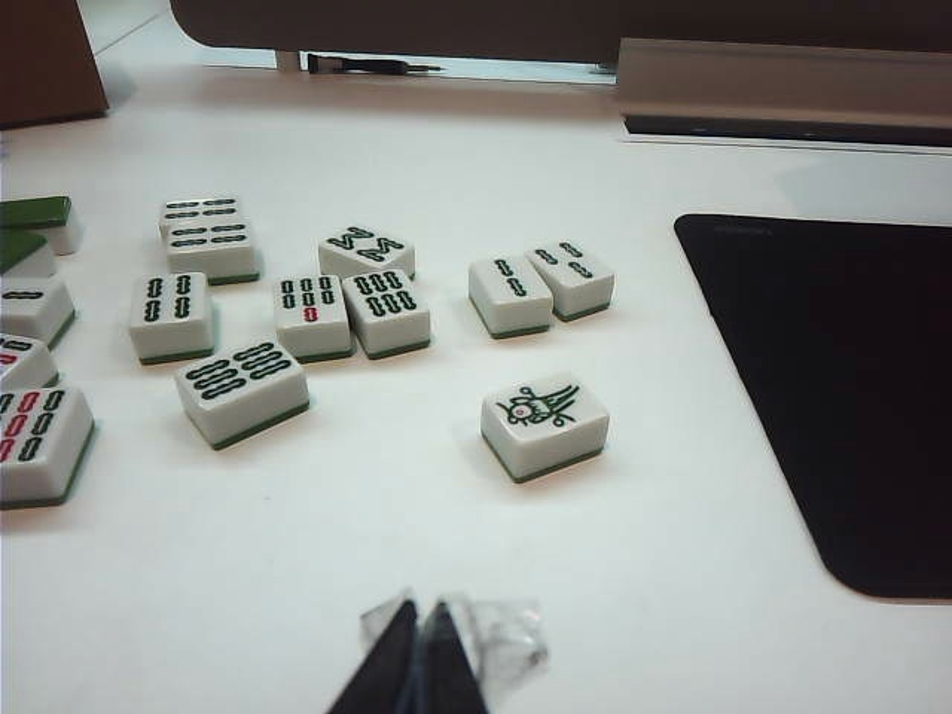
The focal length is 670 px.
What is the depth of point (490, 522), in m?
0.25
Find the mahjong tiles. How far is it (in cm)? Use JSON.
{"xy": [545, 424], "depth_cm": 26.3}
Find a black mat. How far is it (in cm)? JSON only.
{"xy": [832, 388], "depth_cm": 31.9}
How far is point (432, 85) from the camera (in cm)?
66.2
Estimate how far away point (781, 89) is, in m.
0.65
